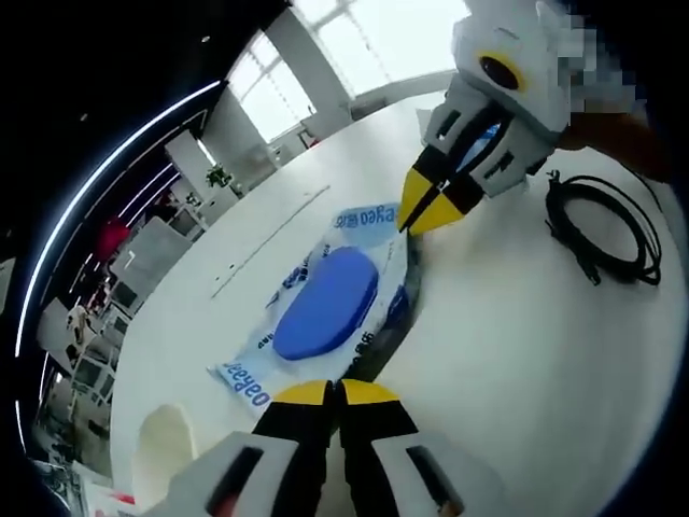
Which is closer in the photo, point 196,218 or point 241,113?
point 196,218

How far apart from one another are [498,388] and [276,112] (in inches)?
169.32

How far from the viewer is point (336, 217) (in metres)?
0.25

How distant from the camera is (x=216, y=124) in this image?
4057mm

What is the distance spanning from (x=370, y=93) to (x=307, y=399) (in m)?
2.80

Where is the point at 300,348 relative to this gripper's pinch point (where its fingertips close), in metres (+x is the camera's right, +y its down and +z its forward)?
(-0.025, 0.002, 0.031)

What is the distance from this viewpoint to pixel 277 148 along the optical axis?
287.9 cm

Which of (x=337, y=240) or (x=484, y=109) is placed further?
(x=337, y=240)

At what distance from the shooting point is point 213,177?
2.92 metres

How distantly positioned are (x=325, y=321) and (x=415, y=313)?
63 millimetres

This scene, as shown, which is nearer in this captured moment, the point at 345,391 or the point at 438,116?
the point at 345,391

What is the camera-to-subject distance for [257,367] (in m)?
0.16

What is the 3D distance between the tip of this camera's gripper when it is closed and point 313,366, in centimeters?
2.7

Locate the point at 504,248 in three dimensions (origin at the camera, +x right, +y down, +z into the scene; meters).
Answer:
(0.130, -0.020, 0.146)

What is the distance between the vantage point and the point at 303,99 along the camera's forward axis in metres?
2.60

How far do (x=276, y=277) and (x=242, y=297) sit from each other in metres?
0.06

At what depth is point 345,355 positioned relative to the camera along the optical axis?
135 millimetres

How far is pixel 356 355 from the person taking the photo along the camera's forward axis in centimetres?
12.9

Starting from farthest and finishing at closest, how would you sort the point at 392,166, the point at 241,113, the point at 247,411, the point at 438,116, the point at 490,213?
the point at 241,113
the point at 392,166
the point at 490,213
the point at 247,411
the point at 438,116

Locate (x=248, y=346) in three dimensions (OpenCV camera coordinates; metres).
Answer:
(-0.083, 0.065, 0.188)

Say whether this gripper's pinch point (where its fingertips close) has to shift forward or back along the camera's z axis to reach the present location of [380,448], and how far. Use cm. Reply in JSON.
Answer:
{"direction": "back", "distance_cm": 7.3}

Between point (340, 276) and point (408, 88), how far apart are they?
8.066ft

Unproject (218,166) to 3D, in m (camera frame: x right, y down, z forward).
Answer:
(-1.875, -1.652, 2.859)

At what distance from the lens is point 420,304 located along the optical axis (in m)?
0.15

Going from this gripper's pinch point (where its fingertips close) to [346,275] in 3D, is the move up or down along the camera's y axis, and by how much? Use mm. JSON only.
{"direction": "up", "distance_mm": 50}

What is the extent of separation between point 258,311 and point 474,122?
0.26 m

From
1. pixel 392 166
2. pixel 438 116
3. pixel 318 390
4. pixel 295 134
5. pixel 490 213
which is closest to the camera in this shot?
pixel 318 390
